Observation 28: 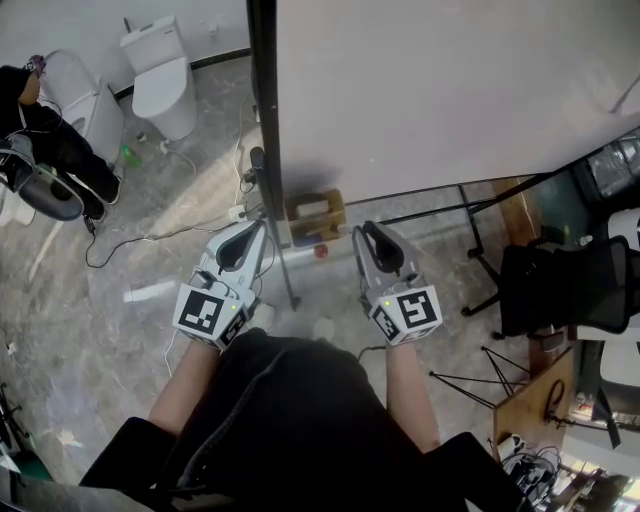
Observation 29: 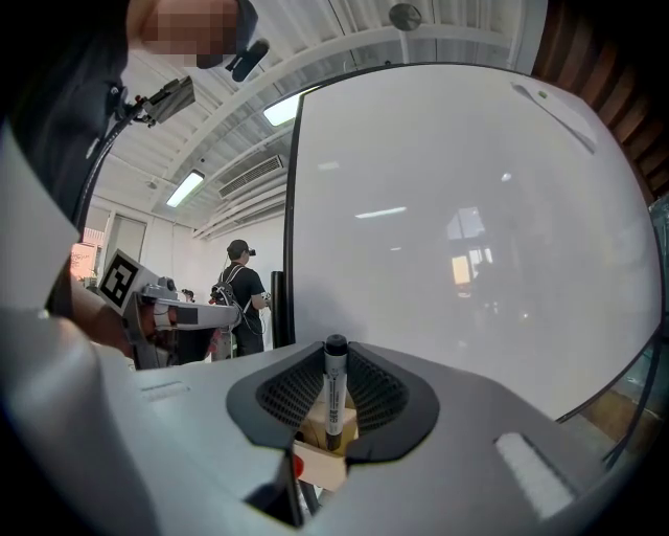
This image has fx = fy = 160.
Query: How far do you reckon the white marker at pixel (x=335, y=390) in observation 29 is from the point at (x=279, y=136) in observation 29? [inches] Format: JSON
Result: {"answer_in": 82.8}
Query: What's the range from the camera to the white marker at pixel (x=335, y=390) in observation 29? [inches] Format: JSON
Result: {"answer_in": 4.0}
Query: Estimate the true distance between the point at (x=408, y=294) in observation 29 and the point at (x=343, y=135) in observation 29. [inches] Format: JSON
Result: {"answer_in": 12.4}
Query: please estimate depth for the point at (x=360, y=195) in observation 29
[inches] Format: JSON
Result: {"answer_in": 9.1}
